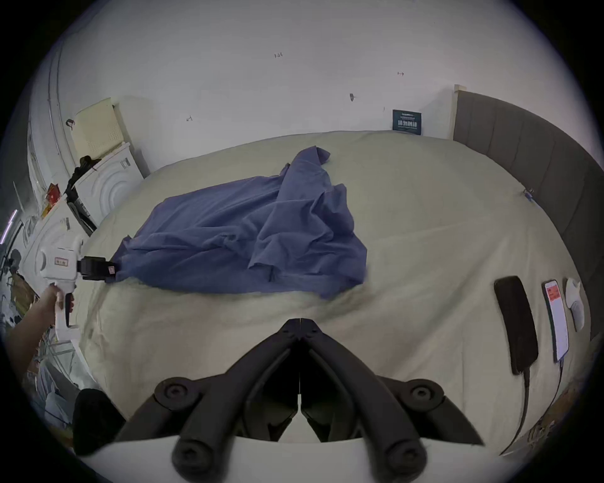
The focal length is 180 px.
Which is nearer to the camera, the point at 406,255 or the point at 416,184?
the point at 406,255

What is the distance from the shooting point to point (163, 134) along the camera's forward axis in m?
0.857

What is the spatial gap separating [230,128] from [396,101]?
923mm

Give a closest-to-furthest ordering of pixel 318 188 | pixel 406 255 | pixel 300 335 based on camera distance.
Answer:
pixel 300 335 → pixel 406 255 → pixel 318 188

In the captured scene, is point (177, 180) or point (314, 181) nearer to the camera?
point (314, 181)

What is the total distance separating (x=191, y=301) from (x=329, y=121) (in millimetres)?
959

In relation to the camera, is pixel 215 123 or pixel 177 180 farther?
pixel 215 123

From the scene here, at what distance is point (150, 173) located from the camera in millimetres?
1091

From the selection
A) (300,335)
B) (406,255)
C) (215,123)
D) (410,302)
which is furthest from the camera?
(215,123)

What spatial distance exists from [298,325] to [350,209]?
0.247 m

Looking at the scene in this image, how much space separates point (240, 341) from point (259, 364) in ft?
0.462

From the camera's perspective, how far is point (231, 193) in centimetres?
38.6

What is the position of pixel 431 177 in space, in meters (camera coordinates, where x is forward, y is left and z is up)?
(0.345, -0.316, 0.158)

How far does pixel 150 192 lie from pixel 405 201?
0.984 metres

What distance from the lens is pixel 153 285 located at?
0.770 ft

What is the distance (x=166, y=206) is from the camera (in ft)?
1.393

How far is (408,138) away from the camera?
591 mm

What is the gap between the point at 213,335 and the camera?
183mm

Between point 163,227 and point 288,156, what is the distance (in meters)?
0.429

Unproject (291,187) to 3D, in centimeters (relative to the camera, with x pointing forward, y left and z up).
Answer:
(33.1, 2.0, 10.5)

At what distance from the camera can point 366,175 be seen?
380mm

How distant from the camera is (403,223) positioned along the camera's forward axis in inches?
10.23

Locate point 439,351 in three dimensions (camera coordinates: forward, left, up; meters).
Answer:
(0.128, -0.145, -0.115)
